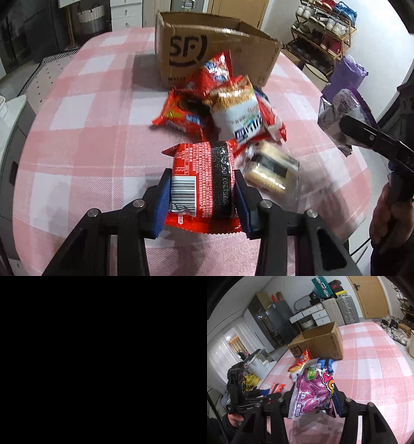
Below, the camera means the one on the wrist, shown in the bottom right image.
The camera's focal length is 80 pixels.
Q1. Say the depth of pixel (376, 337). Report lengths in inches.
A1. 11.3 inches

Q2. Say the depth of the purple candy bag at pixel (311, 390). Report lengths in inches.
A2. 3.9 inches

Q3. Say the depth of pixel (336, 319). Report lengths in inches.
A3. 73.1 inches

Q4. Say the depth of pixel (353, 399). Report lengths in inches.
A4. 6.6 inches

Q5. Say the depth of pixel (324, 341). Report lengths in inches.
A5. 10.3 inches

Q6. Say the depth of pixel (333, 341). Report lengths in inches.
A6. 9.8 inches

